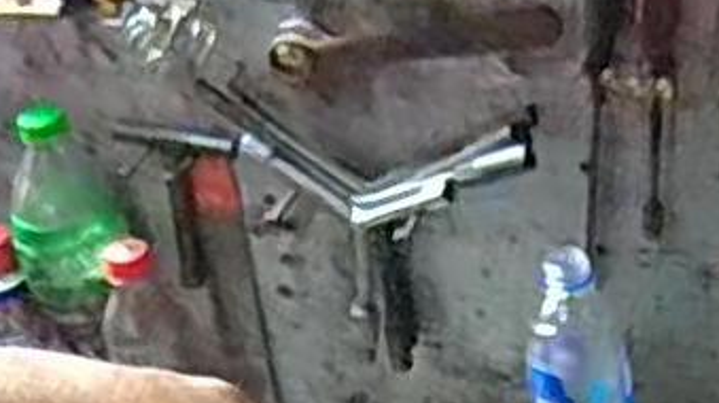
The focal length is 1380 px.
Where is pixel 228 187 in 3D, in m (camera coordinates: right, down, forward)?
(-0.094, -0.010, 0.992)

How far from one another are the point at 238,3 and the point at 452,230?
20.8cm

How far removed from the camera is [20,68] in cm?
100.4

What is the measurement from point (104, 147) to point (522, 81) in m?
0.315

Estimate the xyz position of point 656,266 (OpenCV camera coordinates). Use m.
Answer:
(0.195, 0.043, 0.905)

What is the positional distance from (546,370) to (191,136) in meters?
0.300

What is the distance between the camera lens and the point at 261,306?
1030mm

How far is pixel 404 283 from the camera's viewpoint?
970mm

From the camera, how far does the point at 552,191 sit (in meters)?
0.900

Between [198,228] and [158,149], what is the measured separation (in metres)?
0.068

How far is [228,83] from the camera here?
0.924 metres

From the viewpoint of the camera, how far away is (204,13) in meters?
0.902

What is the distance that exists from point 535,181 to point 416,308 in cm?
13.7

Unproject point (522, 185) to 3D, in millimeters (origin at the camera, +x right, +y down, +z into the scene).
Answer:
(107, -10, 905)

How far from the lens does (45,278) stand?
987 millimetres

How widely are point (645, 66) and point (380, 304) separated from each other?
0.811 feet

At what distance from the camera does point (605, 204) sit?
881mm

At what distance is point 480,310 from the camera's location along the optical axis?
0.976m
